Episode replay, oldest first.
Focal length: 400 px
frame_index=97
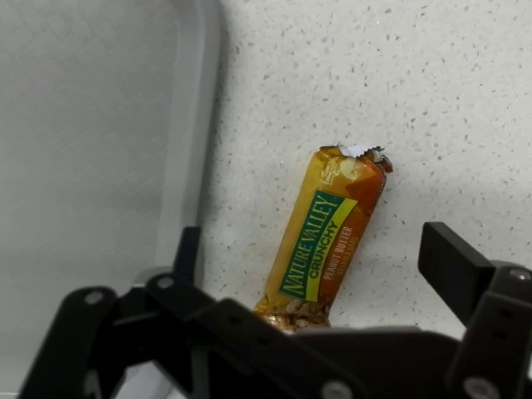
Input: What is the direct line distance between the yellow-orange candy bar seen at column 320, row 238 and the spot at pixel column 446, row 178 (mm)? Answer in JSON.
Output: {"value_mm": 96}
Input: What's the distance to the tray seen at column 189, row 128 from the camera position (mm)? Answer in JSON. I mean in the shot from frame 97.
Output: {"value_mm": 206}
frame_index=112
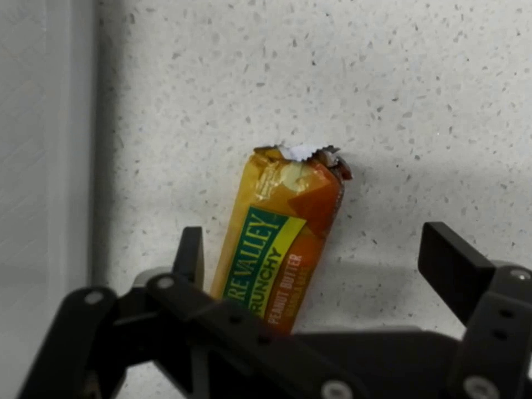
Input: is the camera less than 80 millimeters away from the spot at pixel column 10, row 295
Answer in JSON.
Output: {"value": false}
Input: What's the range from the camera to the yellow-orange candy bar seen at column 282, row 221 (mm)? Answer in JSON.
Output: {"value_mm": 169}
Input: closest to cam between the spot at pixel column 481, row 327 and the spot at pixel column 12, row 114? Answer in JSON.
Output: {"value": "spot at pixel column 481, row 327"}
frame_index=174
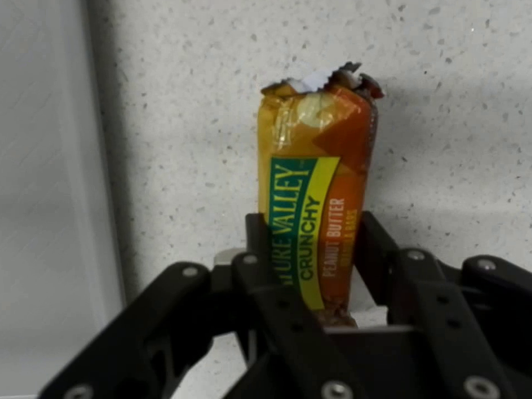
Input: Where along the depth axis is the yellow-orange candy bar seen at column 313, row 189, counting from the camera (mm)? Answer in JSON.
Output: {"value_mm": 144}
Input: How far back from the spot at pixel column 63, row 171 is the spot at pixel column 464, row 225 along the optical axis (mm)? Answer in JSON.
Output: {"value_mm": 43}
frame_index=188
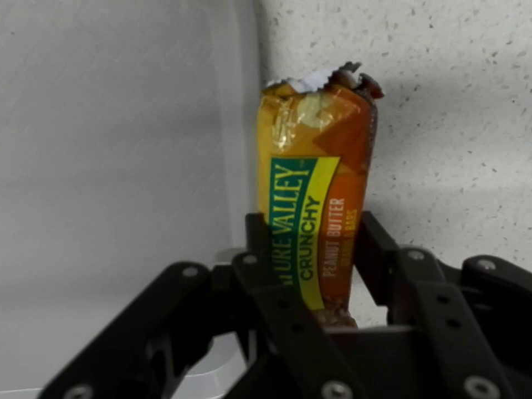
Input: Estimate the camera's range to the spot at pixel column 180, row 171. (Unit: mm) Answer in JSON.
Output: {"value_mm": 222}
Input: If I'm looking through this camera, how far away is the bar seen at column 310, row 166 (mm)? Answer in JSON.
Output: {"value_mm": 140}
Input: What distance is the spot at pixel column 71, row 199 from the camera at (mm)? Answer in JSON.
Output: {"value_mm": 221}
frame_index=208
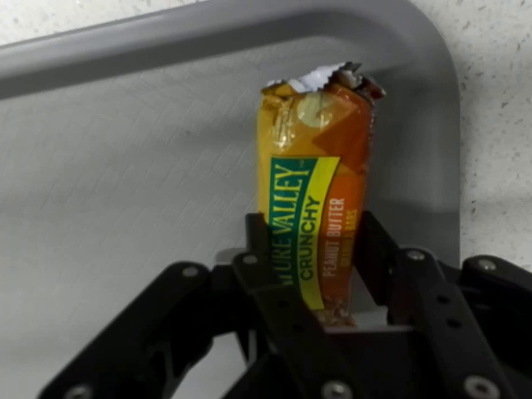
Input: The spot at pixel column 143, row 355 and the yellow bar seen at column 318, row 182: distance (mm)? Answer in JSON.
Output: {"value_mm": 84}
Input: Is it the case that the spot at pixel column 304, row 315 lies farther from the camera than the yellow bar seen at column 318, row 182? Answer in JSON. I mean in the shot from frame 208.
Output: {"value": false}
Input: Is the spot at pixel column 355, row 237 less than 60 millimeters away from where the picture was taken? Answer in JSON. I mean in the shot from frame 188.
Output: {"value": false}
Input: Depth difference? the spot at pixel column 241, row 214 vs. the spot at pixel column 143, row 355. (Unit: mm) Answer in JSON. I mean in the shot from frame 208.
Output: {"value_mm": 114}
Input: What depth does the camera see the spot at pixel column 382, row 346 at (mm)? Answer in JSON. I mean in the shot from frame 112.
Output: {"value_mm": 92}
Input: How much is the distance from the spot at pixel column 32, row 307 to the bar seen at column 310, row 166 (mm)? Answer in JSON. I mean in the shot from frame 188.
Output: {"value_mm": 215}
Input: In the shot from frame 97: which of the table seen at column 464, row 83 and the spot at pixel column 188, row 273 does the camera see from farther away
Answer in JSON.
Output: {"value": "table seen at column 464, row 83"}
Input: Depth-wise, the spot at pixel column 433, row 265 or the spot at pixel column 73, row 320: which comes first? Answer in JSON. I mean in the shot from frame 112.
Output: {"value": "spot at pixel column 73, row 320"}
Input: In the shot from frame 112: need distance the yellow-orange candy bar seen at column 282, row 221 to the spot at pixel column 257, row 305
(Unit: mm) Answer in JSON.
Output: {"value_mm": 40}
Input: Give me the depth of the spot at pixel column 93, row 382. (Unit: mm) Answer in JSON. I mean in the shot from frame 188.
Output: {"value_mm": 78}
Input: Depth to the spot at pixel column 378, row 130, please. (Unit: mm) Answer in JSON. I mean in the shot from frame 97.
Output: {"value_mm": 247}
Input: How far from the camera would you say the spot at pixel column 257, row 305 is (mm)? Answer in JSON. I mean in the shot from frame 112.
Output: {"value_mm": 178}
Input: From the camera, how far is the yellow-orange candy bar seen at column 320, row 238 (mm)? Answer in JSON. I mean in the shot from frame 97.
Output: {"value_mm": 235}
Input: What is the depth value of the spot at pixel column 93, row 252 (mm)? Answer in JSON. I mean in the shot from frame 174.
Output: {"value_mm": 178}
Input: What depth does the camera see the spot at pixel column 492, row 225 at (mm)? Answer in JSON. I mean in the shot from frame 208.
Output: {"value_mm": 213}
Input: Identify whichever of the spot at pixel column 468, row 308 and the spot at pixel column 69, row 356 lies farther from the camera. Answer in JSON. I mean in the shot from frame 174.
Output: {"value": "spot at pixel column 69, row 356"}
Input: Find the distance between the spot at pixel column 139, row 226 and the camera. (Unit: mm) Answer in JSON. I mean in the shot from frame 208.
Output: {"value_mm": 198}
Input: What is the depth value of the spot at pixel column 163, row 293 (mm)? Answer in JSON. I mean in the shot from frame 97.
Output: {"value_mm": 105}
